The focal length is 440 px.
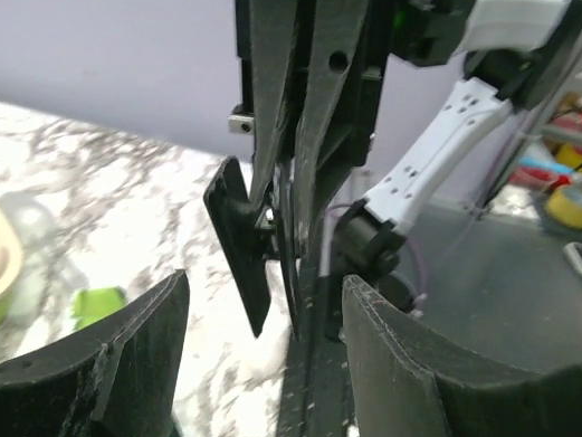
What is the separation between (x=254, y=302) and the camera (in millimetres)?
183

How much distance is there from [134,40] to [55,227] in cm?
35.6

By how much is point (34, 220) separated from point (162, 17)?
38.9cm

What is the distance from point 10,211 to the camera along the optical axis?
1.933ft

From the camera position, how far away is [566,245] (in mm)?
851

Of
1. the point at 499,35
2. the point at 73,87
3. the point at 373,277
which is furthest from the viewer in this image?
the point at 73,87

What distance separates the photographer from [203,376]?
50.4 cm

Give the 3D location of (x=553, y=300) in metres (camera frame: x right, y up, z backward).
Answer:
(0.440, -0.137, -0.731)

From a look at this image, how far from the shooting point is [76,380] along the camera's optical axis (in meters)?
0.068

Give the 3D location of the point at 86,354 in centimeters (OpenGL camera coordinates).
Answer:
(-3.8, -2.6, -8.0)

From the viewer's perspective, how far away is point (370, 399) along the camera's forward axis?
10.2cm

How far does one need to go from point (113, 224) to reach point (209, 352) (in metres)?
0.255

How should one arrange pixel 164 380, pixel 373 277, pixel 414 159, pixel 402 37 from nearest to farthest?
1. pixel 164 380
2. pixel 402 37
3. pixel 414 159
4. pixel 373 277

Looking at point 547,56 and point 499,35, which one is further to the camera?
point 547,56

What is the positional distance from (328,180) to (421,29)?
14.4 cm

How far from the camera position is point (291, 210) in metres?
0.175

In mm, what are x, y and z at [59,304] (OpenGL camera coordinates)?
(-286, -106, -529)

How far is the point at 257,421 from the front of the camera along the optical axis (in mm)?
479

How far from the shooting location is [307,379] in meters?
0.533

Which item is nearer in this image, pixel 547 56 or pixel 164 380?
pixel 164 380

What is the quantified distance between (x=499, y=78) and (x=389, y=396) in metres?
0.498

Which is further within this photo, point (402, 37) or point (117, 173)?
point (117, 173)

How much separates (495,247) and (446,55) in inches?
22.78
